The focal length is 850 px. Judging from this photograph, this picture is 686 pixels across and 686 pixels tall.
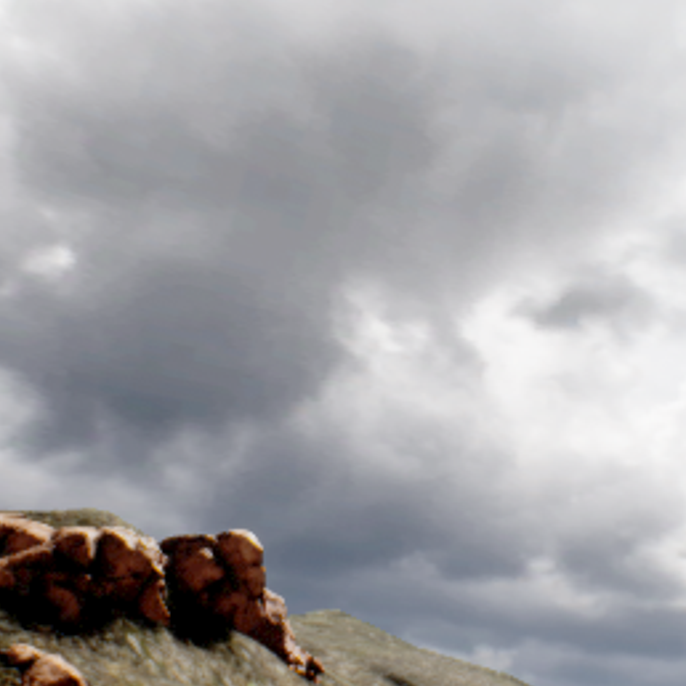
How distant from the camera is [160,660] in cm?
5619

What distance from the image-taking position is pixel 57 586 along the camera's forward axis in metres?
56.7

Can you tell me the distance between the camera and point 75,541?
194ft

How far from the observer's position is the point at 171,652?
5749 centimetres

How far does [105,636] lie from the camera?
55.2 metres
